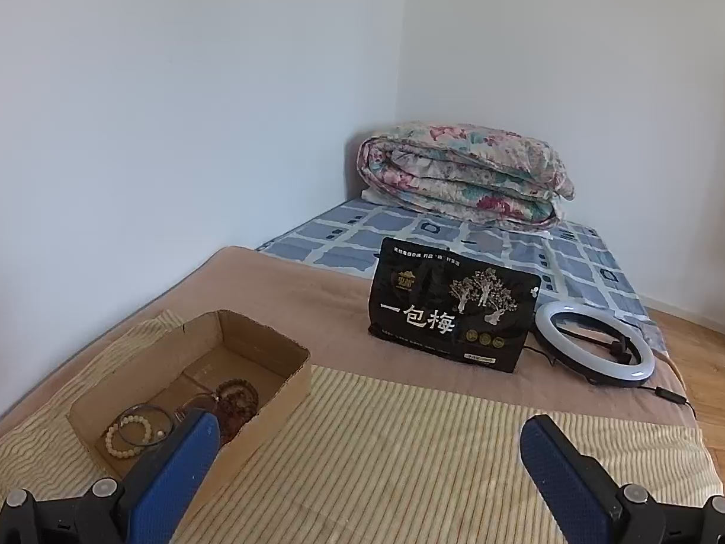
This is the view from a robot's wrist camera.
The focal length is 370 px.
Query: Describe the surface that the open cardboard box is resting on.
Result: The box rests on a bed covered with a striped cloth.
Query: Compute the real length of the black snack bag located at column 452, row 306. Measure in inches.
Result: Judging from the image, the black snack bag located at column 452, row 306 is about 9.5 in long.
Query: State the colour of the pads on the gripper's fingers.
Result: Blue
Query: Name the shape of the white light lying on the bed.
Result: A round ring
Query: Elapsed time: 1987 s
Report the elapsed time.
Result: 1987 s
